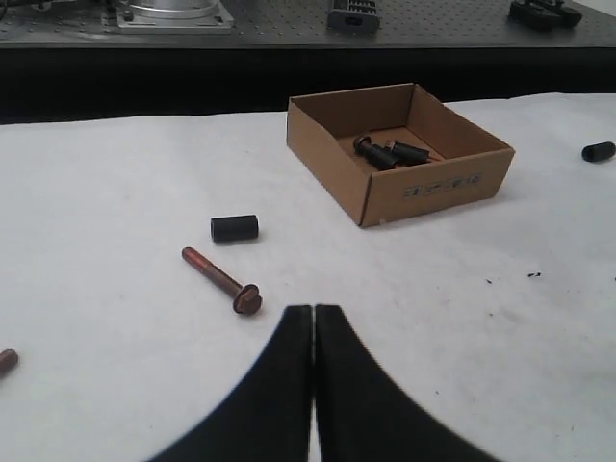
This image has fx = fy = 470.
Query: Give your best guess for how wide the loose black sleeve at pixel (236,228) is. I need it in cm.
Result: 1.8 cm
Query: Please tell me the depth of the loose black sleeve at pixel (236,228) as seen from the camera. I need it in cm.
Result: 34.3 cm
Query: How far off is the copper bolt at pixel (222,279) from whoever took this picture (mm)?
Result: 303 mm
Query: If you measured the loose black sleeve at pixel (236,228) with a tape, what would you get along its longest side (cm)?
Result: 3.4 cm
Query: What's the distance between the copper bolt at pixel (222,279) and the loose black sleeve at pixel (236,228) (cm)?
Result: 5.1 cm
